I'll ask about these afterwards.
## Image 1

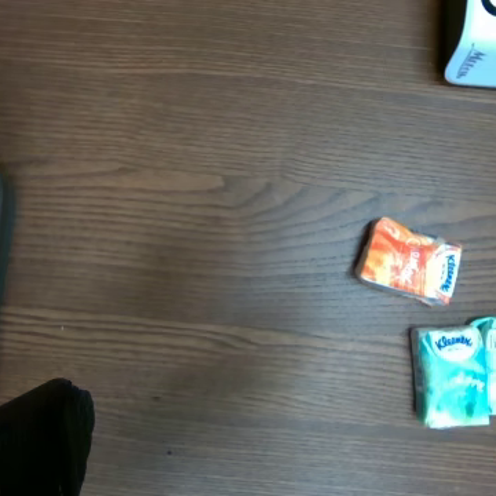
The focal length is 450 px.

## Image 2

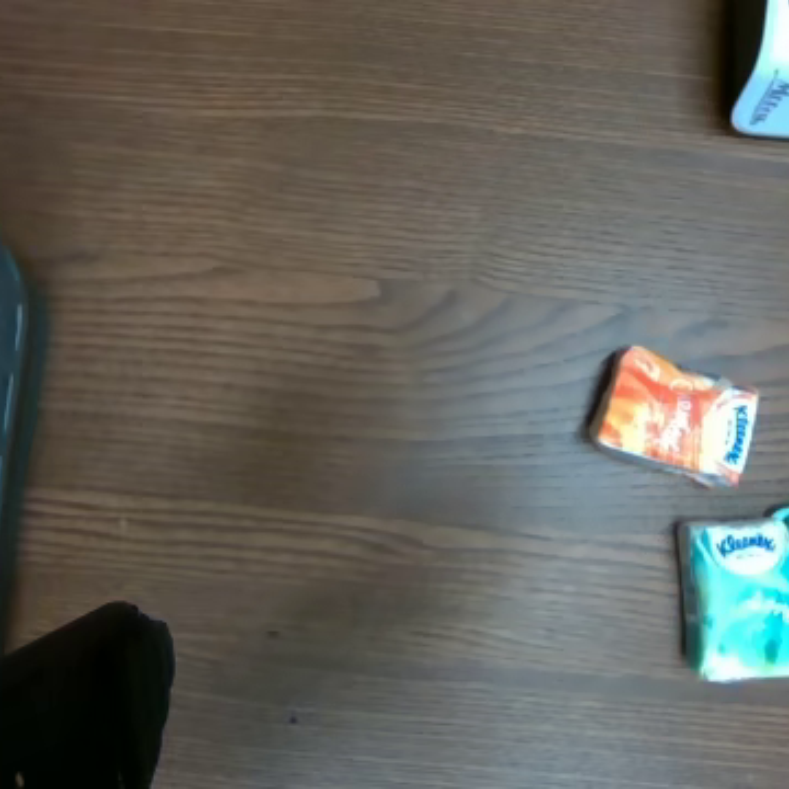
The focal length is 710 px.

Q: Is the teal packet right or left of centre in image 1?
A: right
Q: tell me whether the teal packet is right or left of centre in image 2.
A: right
